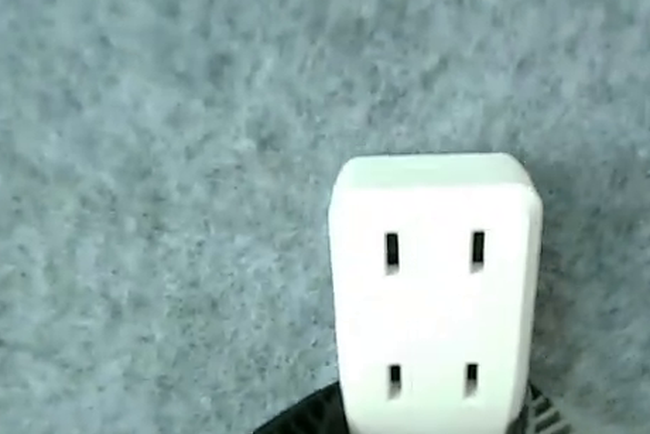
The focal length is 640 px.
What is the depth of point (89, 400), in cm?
13.6
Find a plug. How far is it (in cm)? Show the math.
Location: (434, 233)
Opposite edges: (335, 313), (532, 313)
Size in the image = 532 - 335 = 197 px
Actual size ≈ 3.2 cm
Distance from the camera = focal length * actual size / size in the image = 640 * 3.2 / 197 = 10.4 cm
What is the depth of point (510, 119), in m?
0.11
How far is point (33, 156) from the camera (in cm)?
11.4
